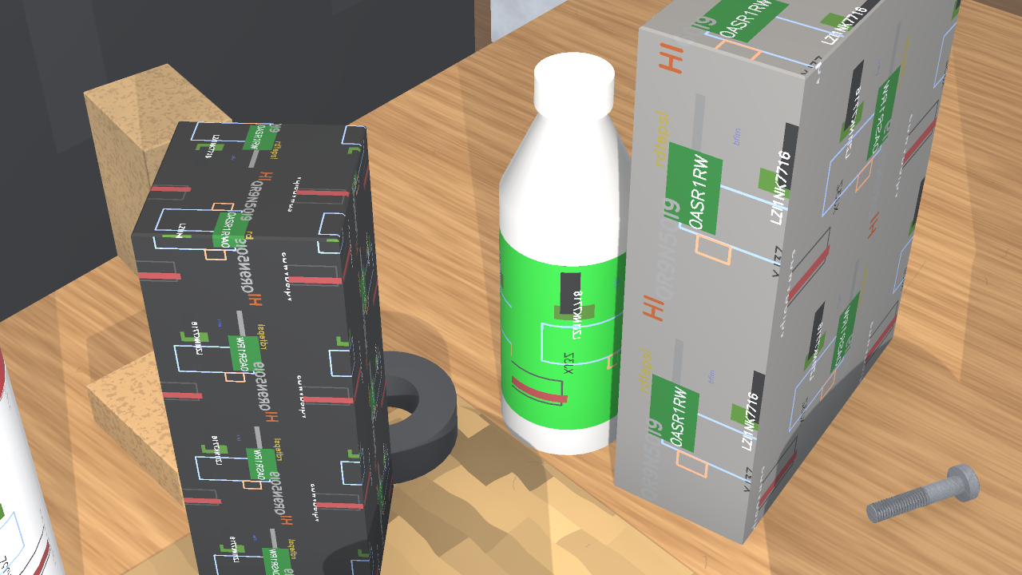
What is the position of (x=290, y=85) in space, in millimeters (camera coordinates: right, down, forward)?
(-171, -156, 1162)

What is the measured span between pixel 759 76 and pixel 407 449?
230mm

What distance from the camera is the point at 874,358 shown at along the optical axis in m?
0.683

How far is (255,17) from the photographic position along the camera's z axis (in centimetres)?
110.4

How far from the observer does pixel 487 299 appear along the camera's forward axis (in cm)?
72.5

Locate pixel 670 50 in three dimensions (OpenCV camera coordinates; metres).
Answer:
(0.052, -0.077, 0.490)

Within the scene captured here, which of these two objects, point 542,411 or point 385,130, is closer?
point 542,411

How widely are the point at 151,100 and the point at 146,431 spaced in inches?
6.30

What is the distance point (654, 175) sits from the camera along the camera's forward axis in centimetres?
52.3

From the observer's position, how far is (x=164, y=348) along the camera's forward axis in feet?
1.621

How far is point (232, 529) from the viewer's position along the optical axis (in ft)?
1.796

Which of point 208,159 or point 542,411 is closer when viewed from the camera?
point 208,159

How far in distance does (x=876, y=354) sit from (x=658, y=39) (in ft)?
0.826

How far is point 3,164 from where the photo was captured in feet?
3.229

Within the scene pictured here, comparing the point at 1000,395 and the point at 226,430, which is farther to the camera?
the point at 1000,395

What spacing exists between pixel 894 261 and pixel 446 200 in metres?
0.246

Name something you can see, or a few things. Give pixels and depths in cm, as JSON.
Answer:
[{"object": "bolt", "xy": [928, 494], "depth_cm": 60.8}, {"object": "bottle", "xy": [564, 262], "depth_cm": 57.7}]

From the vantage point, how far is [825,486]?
626 mm
